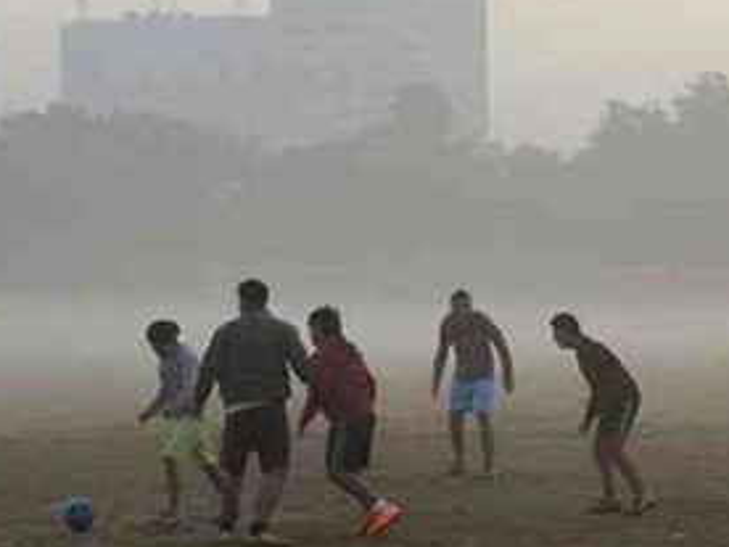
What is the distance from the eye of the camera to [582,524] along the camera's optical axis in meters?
12.6

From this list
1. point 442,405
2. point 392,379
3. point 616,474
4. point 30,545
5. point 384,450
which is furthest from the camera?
point 392,379

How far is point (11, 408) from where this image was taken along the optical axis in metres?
28.7

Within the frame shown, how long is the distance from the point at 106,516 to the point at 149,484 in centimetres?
216

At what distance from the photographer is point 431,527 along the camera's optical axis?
12.6 m

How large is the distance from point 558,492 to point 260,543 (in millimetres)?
3680

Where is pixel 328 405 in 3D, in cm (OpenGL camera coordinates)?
(-24, -89, -1226)

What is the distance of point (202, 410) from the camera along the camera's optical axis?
12489 mm

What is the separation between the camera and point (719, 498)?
1413 centimetres

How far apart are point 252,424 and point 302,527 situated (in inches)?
66.0

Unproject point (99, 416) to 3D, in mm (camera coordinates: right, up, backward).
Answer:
(-3743, -2021, -26135)

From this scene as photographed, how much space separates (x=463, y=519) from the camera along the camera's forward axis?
13.0 metres

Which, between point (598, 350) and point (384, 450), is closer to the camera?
point (598, 350)

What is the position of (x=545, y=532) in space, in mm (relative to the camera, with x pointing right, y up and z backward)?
(1230, -1762, -12215)

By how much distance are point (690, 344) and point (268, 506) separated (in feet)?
172

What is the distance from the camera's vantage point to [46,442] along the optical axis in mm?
20912

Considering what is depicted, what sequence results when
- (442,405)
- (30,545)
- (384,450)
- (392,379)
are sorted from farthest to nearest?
(392,379)
(442,405)
(384,450)
(30,545)

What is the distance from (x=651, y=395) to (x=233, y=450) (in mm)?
19531

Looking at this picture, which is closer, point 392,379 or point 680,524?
point 680,524

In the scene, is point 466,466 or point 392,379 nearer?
point 466,466

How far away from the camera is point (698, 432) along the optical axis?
21175mm

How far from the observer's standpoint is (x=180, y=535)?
41.0ft

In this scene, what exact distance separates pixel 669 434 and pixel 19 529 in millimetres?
9831
